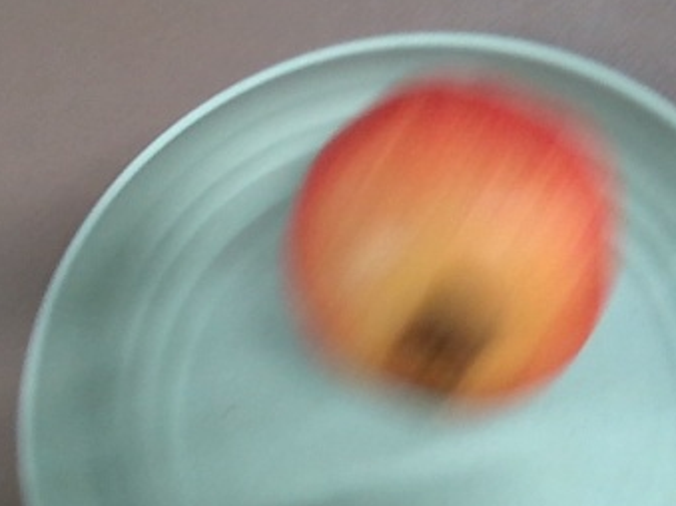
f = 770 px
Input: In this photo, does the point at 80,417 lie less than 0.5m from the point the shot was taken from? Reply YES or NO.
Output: YES
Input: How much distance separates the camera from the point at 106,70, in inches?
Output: It's roughly 9.0in from the lens.
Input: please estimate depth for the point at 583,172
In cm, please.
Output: Close to 16.6cm.
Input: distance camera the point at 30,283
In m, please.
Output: Close to 0.233m.
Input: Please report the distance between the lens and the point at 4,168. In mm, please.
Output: Approximately 231mm.
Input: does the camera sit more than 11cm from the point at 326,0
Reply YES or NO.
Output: YES
